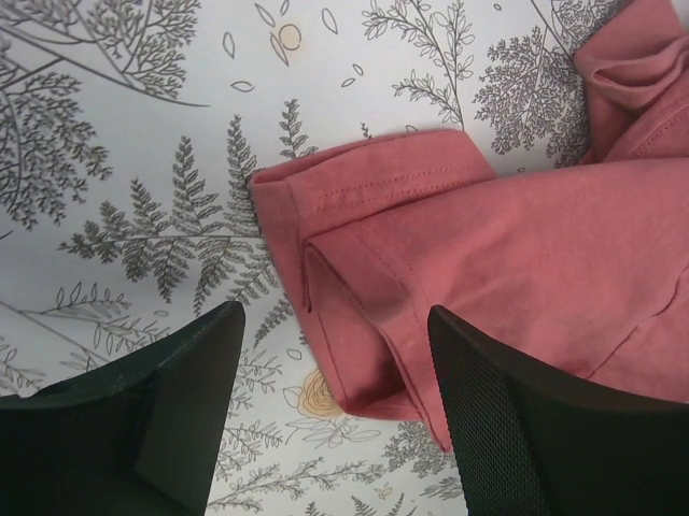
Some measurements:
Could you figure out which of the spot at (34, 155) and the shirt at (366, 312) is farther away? The shirt at (366, 312) sits farther back.
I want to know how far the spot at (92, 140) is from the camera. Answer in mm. 125 mm.
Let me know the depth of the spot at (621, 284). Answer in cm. The spot at (621, 284) sits about 17.6 cm away.
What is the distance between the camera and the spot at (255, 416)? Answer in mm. It's about 202 mm away.
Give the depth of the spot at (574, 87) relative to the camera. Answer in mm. 183 mm.
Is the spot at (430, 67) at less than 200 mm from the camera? yes
